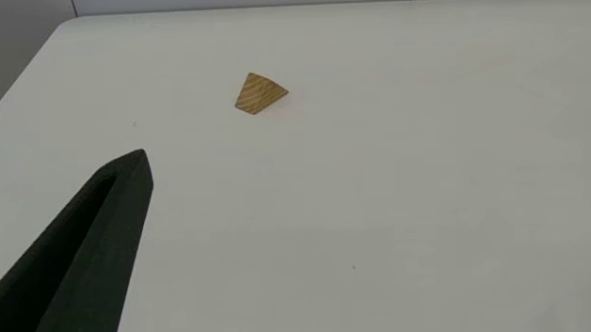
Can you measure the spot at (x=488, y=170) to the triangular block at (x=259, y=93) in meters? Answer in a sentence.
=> Between the spot at (x=488, y=170) and the triangular block at (x=259, y=93), the distance is 0.216 meters.
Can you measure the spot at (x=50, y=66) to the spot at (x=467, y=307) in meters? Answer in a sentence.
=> Between the spot at (x=50, y=66) and the spot at (x=467, y=307), the distance is 0.492 meters.
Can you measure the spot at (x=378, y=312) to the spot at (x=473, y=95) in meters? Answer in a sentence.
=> Between the spot at (x=378, y=312) and the spot at (x=473, y=95), the distance is 0.262 meters.
